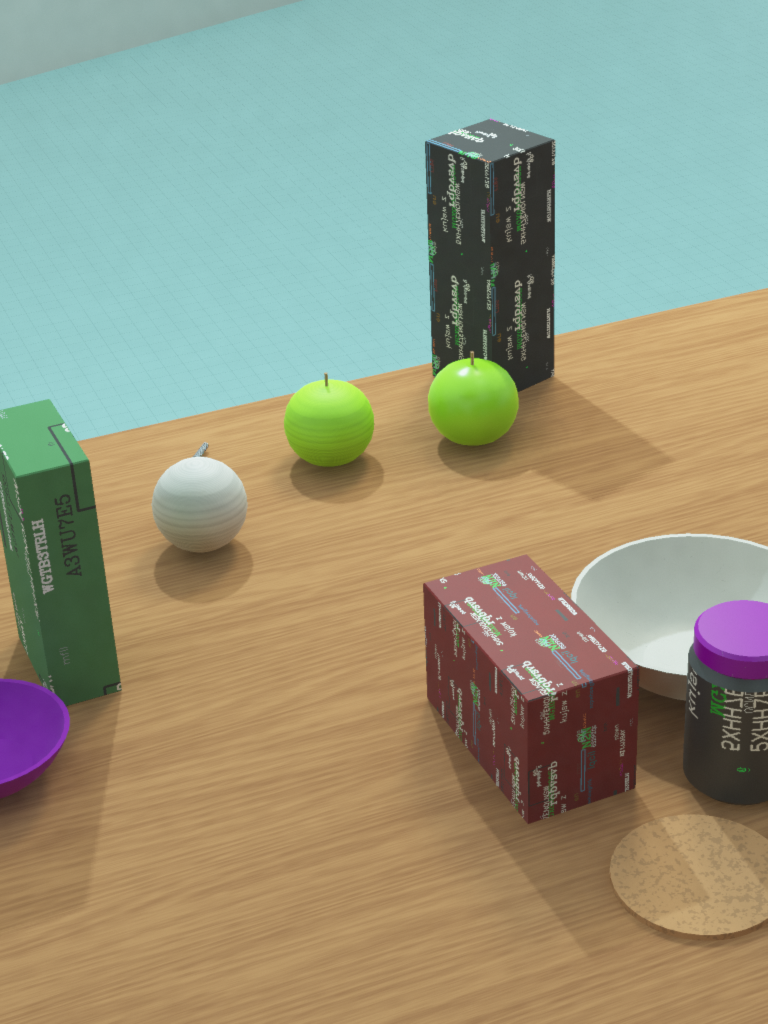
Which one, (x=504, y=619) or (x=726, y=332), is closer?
(x=504, y=619)

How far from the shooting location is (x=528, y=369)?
4.803 ft

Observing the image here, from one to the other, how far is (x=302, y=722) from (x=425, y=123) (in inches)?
136.95

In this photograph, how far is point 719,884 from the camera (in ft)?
3.19

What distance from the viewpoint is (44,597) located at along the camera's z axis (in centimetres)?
109.4

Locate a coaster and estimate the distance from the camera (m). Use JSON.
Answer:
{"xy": [693, 877], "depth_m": 0.978}

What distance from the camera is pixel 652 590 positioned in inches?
46.57

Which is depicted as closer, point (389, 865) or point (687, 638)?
point (389, 865)

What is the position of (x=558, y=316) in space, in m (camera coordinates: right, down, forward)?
(0.324, -0.363, 3.479)

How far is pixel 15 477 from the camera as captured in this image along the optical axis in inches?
41.41

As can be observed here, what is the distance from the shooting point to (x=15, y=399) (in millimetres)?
3281

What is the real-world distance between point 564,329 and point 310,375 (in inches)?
19.07

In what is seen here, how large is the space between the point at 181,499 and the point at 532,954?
17.10 inches

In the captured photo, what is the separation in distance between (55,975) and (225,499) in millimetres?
395

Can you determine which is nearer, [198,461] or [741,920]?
[741,920]

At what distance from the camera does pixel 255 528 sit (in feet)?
4.29

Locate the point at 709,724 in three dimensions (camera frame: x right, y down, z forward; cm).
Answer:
(17.5, 11.4, 100.7)

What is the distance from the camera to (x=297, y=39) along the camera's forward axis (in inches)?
198.91
